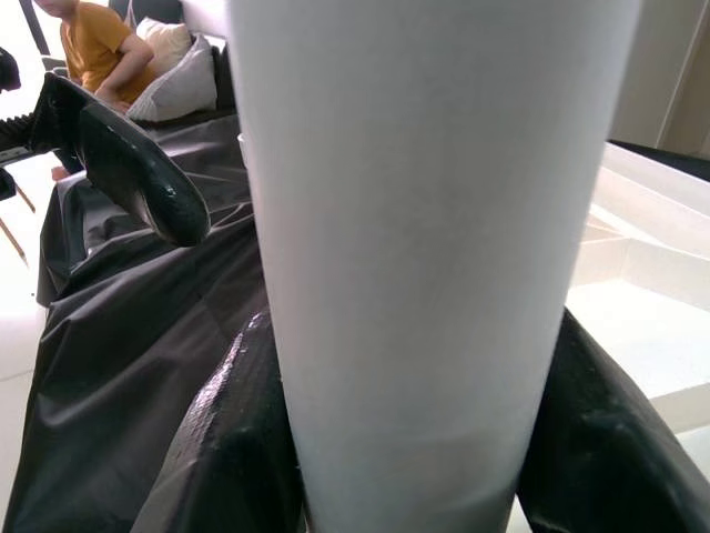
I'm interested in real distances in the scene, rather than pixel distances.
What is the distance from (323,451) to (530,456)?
2.9 cm

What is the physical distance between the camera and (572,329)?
0.068 metres

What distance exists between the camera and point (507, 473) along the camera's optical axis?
0.061m

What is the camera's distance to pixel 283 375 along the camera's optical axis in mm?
61

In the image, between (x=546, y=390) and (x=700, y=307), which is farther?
(x=700, y=307)

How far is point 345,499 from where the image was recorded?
0.199ft

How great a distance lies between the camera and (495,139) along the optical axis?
0.047m

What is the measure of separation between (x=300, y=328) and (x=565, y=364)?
0.037 m

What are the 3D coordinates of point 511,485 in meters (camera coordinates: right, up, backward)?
(0.022, -0.032, -0.064)

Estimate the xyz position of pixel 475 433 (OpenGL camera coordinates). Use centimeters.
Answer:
(1.5, -2.1, -5.5)

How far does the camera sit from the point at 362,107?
0.046 m

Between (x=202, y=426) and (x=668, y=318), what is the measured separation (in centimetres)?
28.0

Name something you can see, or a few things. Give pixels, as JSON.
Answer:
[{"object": "tube", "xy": [422, 222]}]

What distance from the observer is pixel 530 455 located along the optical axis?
0.205ft

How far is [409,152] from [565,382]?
0.037 m

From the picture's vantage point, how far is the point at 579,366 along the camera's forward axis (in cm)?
6.1

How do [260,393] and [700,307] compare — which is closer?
[260,393]

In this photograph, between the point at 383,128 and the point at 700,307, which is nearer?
the point at 383,128
